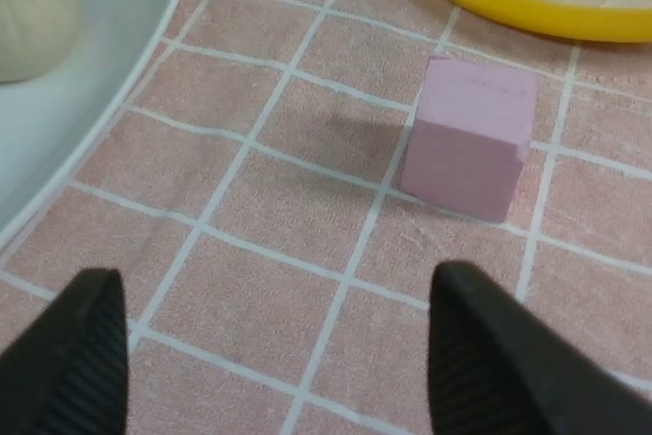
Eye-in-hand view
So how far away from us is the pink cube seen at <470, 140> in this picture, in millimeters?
267 millimeters or so.
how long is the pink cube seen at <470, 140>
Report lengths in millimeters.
close to 49 millimeters
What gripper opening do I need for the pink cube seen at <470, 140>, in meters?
About 0.034 meters, judging by the image.
